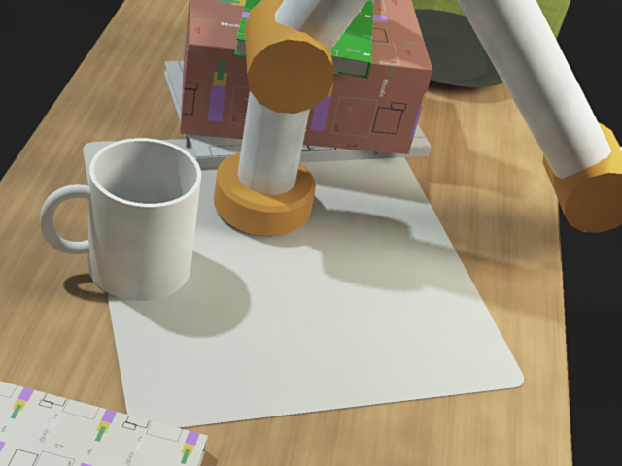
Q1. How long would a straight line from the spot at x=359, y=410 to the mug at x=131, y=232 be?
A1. 215 mm.

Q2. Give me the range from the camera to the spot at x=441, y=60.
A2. 1134 mm.

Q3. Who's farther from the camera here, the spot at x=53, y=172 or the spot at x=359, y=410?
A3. The spot at x=53, y=172.

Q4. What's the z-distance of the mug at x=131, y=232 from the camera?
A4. 726 mm.

